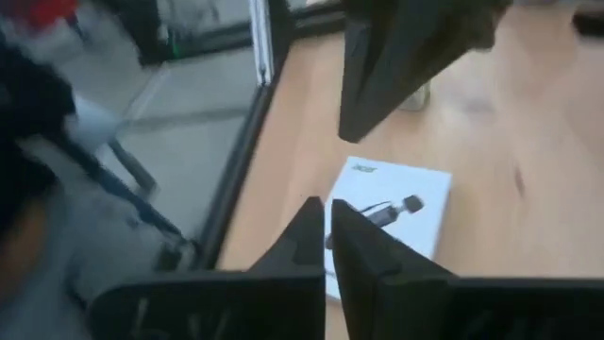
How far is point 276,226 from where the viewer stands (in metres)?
0.27

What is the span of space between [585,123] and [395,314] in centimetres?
30.1

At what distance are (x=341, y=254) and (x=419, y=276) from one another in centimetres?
2.8

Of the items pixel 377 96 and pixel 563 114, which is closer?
pixel 377 96

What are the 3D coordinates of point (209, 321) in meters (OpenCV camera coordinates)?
(-0.011, 0.018, 0.037)

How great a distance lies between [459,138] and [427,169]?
4.7 cm

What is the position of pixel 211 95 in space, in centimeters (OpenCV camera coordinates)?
(-12.7, -10.5, 43.9)

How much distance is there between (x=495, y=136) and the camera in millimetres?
269

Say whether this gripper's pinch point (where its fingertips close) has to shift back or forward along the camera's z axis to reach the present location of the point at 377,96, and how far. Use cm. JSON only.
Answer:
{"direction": "forward", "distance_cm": 3.6}

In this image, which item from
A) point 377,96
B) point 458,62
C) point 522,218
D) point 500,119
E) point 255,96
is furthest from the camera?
point 255,96

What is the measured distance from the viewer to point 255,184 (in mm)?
308

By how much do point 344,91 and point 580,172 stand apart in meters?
0.20

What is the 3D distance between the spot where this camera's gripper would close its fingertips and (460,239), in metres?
0.15

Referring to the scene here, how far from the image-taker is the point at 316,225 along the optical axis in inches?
3.30

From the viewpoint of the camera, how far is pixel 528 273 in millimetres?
193

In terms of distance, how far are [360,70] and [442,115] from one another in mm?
191

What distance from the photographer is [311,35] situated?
482mm

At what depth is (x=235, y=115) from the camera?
393mm

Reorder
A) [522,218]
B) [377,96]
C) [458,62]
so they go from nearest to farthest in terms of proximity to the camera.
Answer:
[377,96] → [522,218] → [458,62]

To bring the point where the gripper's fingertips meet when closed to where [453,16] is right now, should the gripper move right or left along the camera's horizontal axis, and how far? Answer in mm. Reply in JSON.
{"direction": "right", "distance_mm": 50}

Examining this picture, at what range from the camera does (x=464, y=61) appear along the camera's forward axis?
349 millimetres

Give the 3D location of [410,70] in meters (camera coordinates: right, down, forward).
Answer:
(0.048, -0.044, 0.136)

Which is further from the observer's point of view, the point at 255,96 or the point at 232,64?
the point at 232,64

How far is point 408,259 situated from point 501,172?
8.75 inches

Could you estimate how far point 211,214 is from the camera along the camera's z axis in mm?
293

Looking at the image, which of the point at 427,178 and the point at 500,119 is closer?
the point at 427,178

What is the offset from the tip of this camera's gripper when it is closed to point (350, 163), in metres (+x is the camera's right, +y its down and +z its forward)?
(0.034, -0.024, 0.176)
